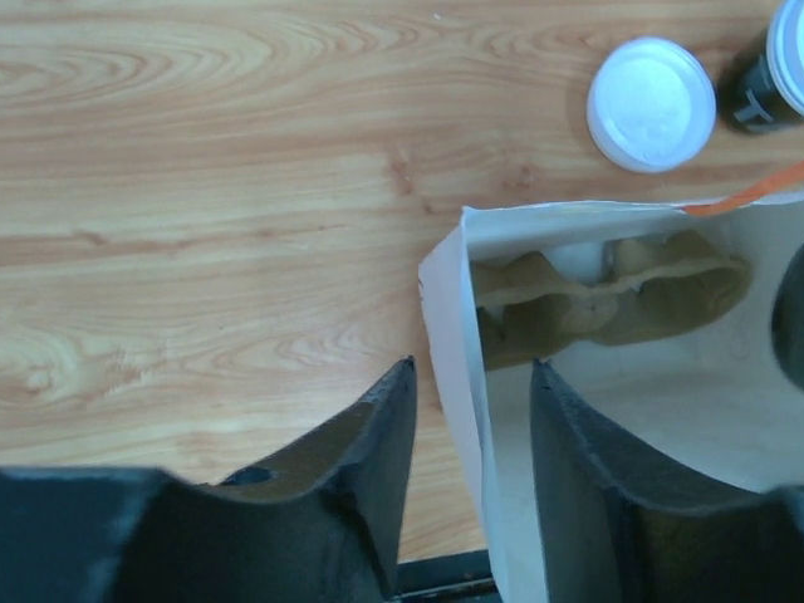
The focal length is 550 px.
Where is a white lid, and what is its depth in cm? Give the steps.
Location: (651, 101)
Edge pixels: (651, 38), (651, 171)
Size in the image = 171 - 38 = 133 px
Actual size ≈ 9.5 cm
Depth = focal length · actual size / size in the image = 550 · 9.5 / 133 = 39.3 cm
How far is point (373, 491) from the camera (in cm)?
7.4
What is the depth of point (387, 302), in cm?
39.3
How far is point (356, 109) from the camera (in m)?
0.386
